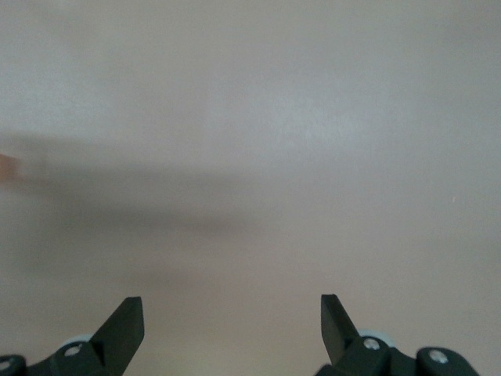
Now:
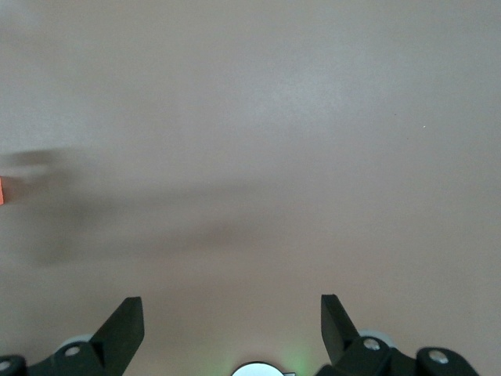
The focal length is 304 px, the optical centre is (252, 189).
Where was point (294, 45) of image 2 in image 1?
[341, 82]
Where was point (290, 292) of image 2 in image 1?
[281, 336]
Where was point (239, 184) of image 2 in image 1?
[252, 214]
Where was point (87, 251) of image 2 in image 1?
[74, 251]
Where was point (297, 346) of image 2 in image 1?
out of view
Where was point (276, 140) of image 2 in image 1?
[301, 177]
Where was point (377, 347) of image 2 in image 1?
on the gripper
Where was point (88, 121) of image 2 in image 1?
[104, 116]
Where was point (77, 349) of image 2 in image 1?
on the gripper
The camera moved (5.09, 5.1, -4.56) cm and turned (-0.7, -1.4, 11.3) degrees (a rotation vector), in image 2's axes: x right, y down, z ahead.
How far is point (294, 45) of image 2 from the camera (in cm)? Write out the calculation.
In image 1: (341, 82)
Lens distortion: small
Corrected for the turn = (341, 82) rotated by (0.7, 1.4, -11.3) degrees = (326, 61)
Parallax in x = 326 - 294 = 32 px
Pixels from centre = 326 - 252 = 74 px
Depth = (focal length * move right - pixels from centre * move ahead) / parallax = (304 * 5.09 - 74 * (-4.56)) / 32 = (1547.36 - (-337.44)) / 32 = 1884.8 / 32 = 58.9 cm
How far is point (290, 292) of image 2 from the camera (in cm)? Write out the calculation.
In image 1: (281, 336)
Lens distortion: small
Corrected for the turn = (281, 336) rotated by (0.7, 1.4, -11.3) degrees = (316, 323)
Parallax in y = 323 - 292 = 31 px
Pixels from centre = 323 - 189 = 134 px
Depth = (focal length * move down - pixels from centre * move ahead) / parallax = (304 * 5.1 - 134 * (-4.56)) / 31 = (1550.4 - (-611.04)) / 31 = 2161.44 / 31 = 69.7 cm
